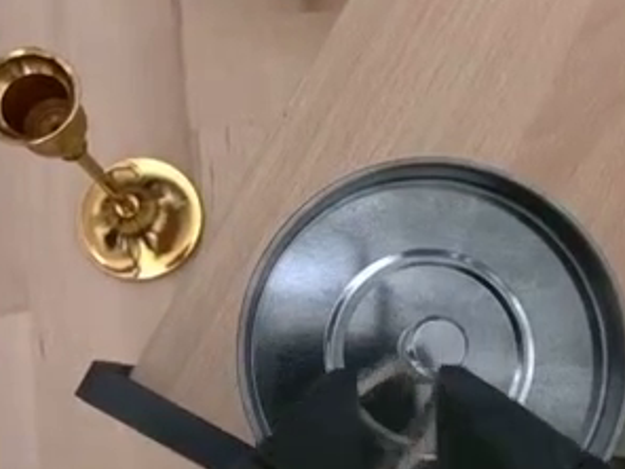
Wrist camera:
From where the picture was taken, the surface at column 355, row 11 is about 0.24m away.
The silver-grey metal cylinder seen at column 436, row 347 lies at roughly 0.13m from the camera.
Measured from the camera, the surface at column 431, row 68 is 0.24m away.
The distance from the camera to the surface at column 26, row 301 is 0.37m.
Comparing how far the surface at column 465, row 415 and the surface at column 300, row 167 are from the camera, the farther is the surface at column 300, row 167.
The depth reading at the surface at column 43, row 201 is 0.38m.
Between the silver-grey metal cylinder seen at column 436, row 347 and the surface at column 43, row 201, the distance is 0.31m.
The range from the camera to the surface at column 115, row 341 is 0.36m.
